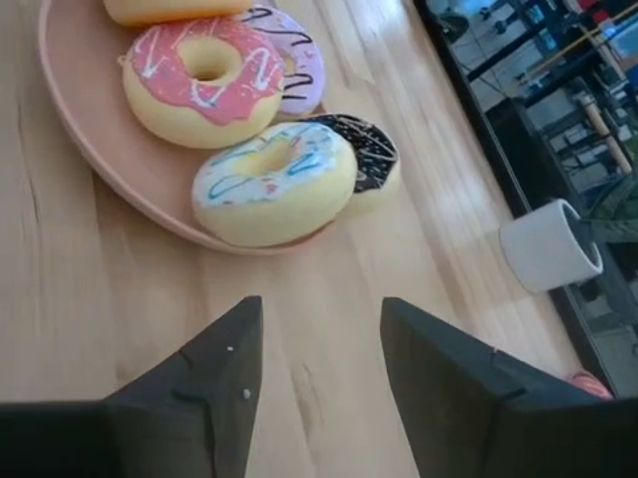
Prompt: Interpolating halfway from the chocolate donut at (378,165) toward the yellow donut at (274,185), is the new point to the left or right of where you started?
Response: left

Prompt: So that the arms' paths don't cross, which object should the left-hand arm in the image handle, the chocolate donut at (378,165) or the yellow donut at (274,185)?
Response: the yellow donut

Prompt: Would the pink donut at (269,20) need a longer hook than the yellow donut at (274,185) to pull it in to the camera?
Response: yes

